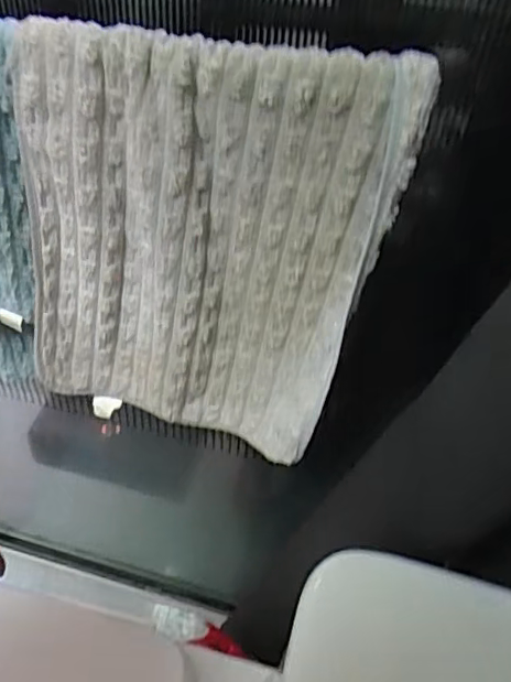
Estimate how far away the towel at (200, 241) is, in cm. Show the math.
Endpoints: (273, 46), (273, 463)
Real span ≈ 36.2 cm
Span in pixels = 463 - 46 = 417 px
Focal length ≈ 630 px
Depth = focal length × real span / span in pixels = 630 × 36.2 / 417 = 54.7 cm
